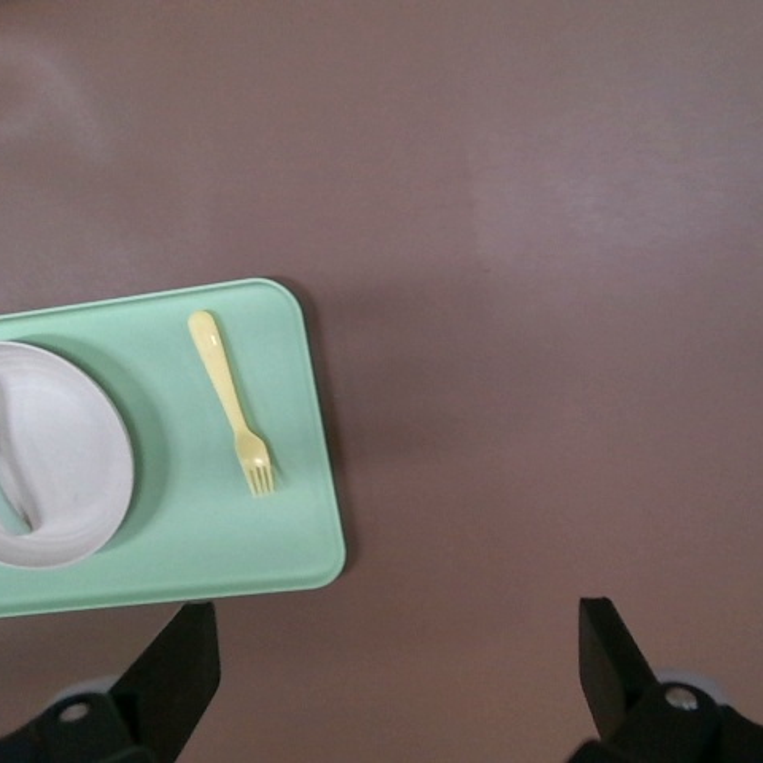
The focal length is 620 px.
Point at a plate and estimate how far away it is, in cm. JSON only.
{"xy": [62, 449], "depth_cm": 52.0}
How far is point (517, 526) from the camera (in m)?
0.518
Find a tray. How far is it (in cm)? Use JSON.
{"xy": [197, 539], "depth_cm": 53.6}
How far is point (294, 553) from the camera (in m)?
0.533
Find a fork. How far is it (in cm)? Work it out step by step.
Pixel: (250, 445)
Edge pixels: (198, 311), (268, 494)
Span in pixels = sqrt((268 - 198)^2 + (494 - 311)^2) = 196 px
True span: about 16.1 cm
Depth = focal length * true span / span in pixels = 620 * 16.1 / 196 = 50.9 cm
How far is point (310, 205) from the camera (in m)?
0.472
